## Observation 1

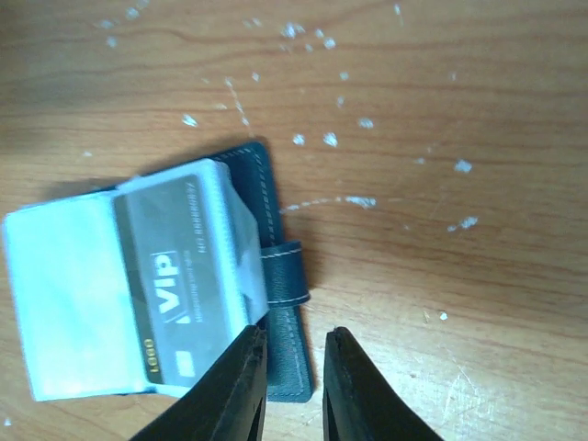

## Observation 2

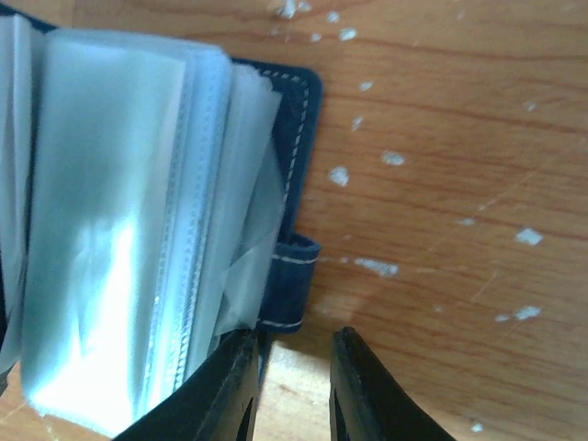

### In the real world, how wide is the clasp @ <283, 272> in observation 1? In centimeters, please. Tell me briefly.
Looks like 1.4 cm.

